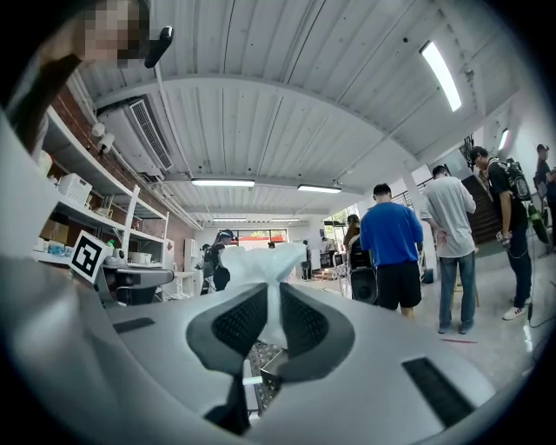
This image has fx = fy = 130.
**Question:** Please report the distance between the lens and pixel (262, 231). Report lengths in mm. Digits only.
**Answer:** 5060

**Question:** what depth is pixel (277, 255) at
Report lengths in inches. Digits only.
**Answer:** 4.2

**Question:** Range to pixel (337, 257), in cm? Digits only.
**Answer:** 255.2

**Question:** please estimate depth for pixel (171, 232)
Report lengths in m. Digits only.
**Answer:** 3.365

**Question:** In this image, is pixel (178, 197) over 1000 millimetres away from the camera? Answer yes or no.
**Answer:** yes

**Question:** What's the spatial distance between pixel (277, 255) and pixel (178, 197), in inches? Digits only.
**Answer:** 176.2

